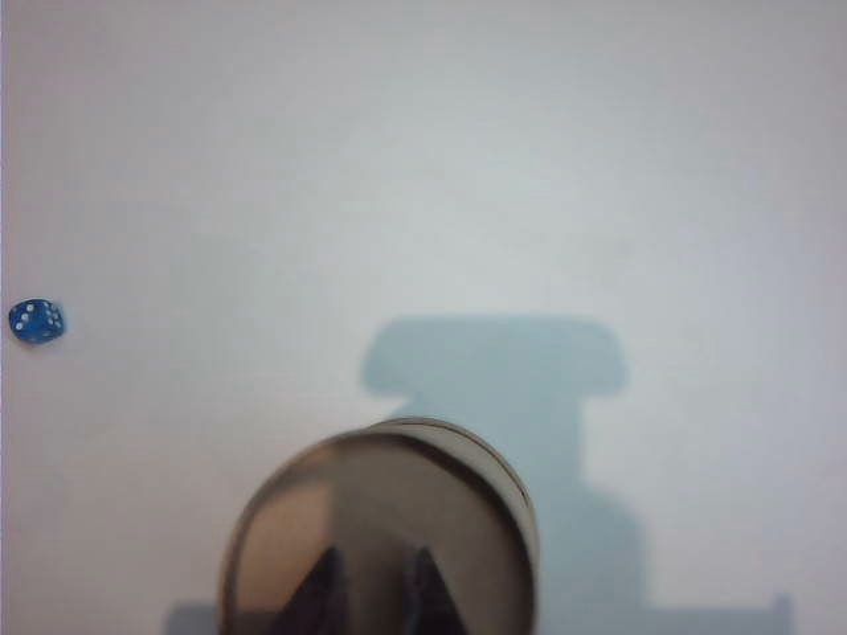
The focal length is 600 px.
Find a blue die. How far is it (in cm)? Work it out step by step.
Pixel: (36, 320)
Edges: (37, 299), (37, 343)
Size in the image = 343 - 299 = 44 px
Actual size ≈ 1.5 cm
Depth = focal length * actual size / size in the image = 600 * 1.5 / 44 = 20.5 cm
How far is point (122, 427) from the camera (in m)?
0.201
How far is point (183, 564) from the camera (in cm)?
19.0
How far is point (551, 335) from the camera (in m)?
0.203
